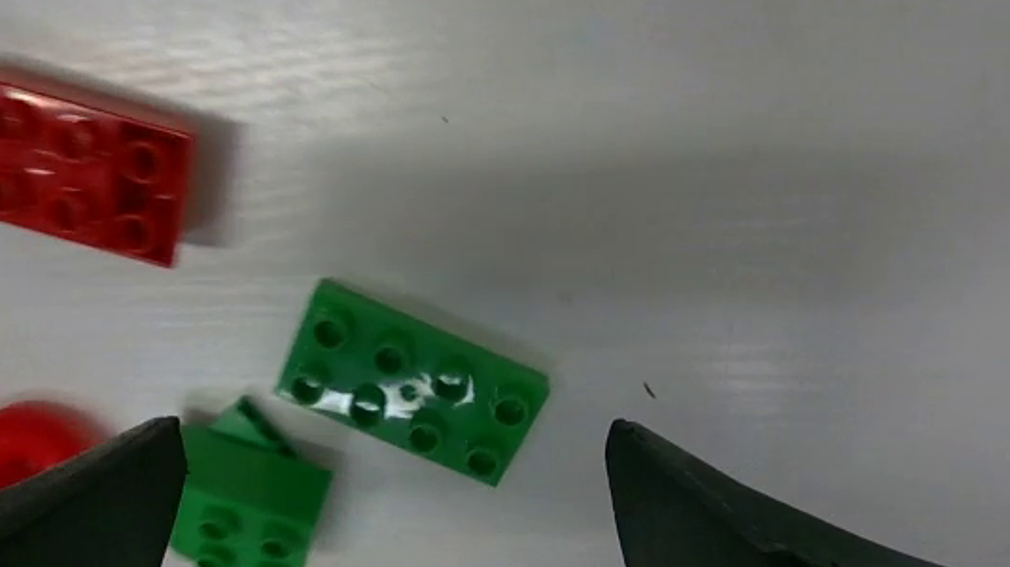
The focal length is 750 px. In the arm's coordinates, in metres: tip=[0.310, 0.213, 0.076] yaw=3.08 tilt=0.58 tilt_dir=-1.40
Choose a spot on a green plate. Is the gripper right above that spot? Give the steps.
Green plate: pixel (415, 388)
Spot straight below the gripper: (421, 376)
Offset right in the picture ~ -0.002 m
Offset up in the picture ~ -0.004 m
Picture right, in the arm's axes = (cos(yaw), sin(yaw)) = (cos(3.08), sin(3.08)) = (-0.998, 0.062)
Picture up, in the arm's axes = (-sin(yaw), cos(yaw)) = (-0.062, -0.998)
Move = offset right * picture right + offset up * picture up = -0.002 * (-0.998, 0.062) + (-0.004) * (-0.062, -0.998) = (0.002, 0.004) m
New position = tip + move = (0.310, 0.213) + (0.002, 0.004) = (0.312, 0.217) m
Length of the move = sqrt(0.002**2 + 0.004**2) = 0.004 m
Lined up (within 0.02 m)? 0.004 < 0.02, so yes
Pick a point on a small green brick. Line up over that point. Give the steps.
Small green brick: pixel (254, 511)
Spot straight below the gripper: (421, 376)
Offset right in the picture ~ -0.039 m
Offset up in the picture ~ -0.032 m
Picture right, in the arm's axes = (cos(yaw), sin(yaw)) = (cos(3.08), sin(3.08)) = (-0.998, 0.062)
Picture up, in the arm's axes = (-sin(yaw), cos(yaw)) = (-0.062, -0.998)
Move = offset right * picture right + offset up * picture up = -0.039 * (-0.998, 0.062) + (-0.032) * (-0.062, -0.998) = (0.041, 0.030) m
New position = tip + move = (0.310, 0.213) + (0.041, 0.030) = (0.351, 0.243) m
Length of the move = sqrt(0.041**2 + 0.030**2) = 0.051 m
Lined up before moving (within 0.02 m)? 0.051 >= 0.02, so no
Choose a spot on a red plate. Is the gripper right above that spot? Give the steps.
Red plate: pixel (52, 157)
Spot straight below the gripper: (421, 376)
Offset right in the picture ~ -0.079 m
Offset up in the picture ~ 0.053 m
Picture right, in the arm's axes = (cos(yaw), sin(yaw)) = (cos(3.08), sin(3.08)) = (-0.998, 0.062)
Picture up, in the arm's axes = (-sin(yaw), cos(yaw)) = (-0.062, -0.998)
Move = offset right * picture right + offset up * picture up = -0.079 * (-0.998, 0.062) + 0.053 * (-0.062, -0.998) = (0.076, -0.058) m
New position = tip + move = (0.310, 0.213) + (0.076, -0.058) = (0.386, 0.155) m
Length of the move = sqrt(0.076**2 + (-0.058)**2) = 0.096 m
Lined up (within 0.02 m)? 0.096 >= 0.02, so no
